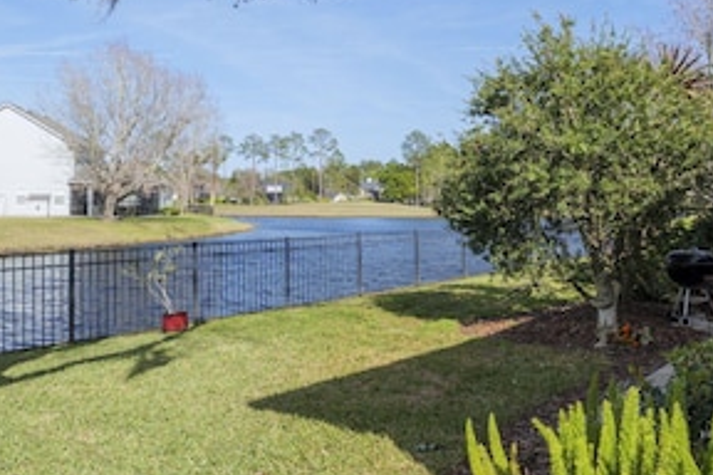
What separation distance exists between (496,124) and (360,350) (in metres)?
2.79

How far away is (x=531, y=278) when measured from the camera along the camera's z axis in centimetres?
781

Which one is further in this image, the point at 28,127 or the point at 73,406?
the point at 28,127

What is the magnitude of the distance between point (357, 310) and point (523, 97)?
169 inches

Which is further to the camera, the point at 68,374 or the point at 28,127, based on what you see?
the point at 28,127

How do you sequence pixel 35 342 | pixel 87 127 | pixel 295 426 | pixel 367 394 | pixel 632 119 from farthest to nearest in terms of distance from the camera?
1. pixel 87 127
2. pixel 35 342
3. pixel 632 119
4. pixel 367 394
5. pixel 295 426

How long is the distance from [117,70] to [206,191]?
2400cm

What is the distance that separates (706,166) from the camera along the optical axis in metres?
7.72

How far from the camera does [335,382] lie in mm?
6159

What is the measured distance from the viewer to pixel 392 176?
262 feet

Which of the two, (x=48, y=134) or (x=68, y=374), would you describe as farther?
(x=48, y=134)

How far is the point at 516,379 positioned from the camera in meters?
6.20

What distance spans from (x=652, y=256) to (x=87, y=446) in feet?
20.0

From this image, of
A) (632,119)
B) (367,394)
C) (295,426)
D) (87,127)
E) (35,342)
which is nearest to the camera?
(295,426)

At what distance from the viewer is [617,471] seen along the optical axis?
2270 mm

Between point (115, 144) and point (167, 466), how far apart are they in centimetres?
3316

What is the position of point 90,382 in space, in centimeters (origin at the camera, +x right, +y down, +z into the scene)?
(-235, 125, 605)

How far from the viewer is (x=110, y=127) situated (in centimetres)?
3441

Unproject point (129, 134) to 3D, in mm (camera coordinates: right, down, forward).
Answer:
(-11798, -5382, 34708)

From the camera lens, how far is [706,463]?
2.12m

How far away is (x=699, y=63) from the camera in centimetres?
2141

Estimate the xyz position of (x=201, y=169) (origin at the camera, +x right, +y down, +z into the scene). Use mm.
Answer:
(-11409, -5084, 49472)

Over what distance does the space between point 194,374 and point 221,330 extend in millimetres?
2386
